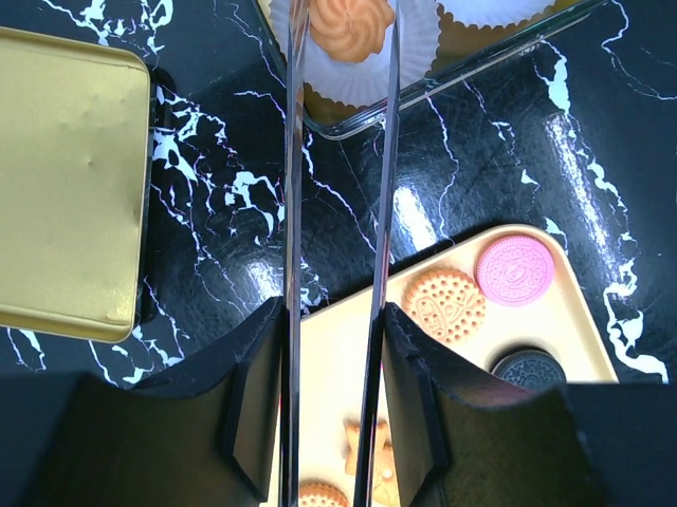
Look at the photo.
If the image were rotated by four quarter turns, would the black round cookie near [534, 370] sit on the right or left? right
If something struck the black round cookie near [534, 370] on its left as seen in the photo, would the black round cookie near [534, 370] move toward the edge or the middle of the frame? the edge
